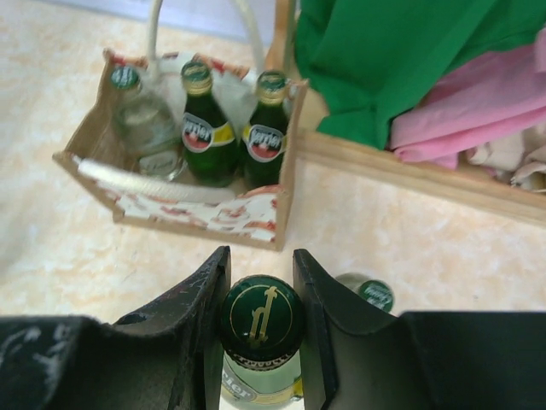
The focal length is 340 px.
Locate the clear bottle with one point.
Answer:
[374, 294]

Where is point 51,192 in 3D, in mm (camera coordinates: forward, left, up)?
(439, 294, 20)

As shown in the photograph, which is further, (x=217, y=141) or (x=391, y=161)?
(x=391, y=161)

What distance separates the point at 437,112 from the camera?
1.159 ft

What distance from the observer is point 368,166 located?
44.8 cm

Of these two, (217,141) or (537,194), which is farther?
(537,194)

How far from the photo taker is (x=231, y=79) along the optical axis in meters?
0.359

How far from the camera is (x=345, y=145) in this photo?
432mm

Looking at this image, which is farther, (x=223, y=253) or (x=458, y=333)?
(x=223, y=253)

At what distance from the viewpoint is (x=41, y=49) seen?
53.5 cm

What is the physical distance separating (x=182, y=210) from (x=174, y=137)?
10.9cm

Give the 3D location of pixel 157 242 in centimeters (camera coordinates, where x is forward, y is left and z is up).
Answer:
(42.2, 14.6, -4.3)

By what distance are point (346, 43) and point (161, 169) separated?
280 mm

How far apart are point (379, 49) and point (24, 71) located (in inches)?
20.82

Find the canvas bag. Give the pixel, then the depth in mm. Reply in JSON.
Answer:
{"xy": [205, 213], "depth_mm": 329}

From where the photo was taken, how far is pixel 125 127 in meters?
0.346

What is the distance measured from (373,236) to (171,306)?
392 millimetres

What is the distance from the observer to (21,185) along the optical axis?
440 millimetres

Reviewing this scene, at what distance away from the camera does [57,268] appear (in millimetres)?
401

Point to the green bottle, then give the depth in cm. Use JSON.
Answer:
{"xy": [260, 320], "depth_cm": 9.8}
